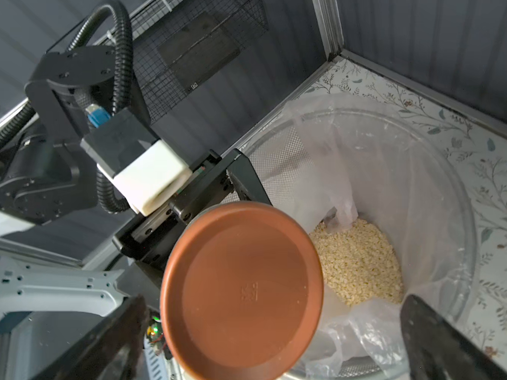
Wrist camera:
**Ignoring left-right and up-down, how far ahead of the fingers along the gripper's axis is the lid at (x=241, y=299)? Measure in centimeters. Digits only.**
1.8

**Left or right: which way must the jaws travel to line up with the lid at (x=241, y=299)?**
left

